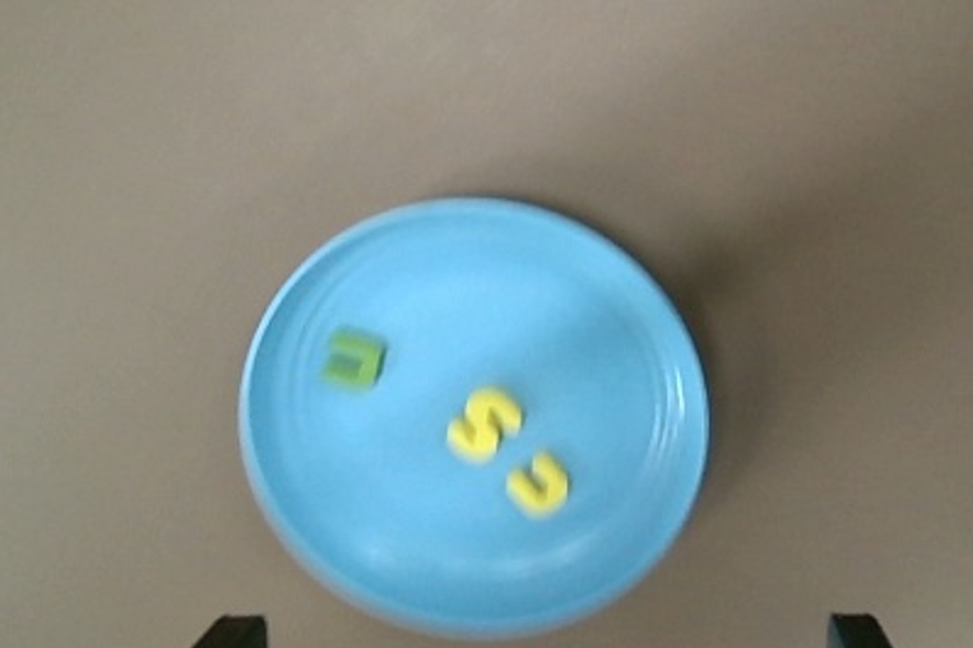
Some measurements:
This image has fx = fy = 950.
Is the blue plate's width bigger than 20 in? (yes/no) no
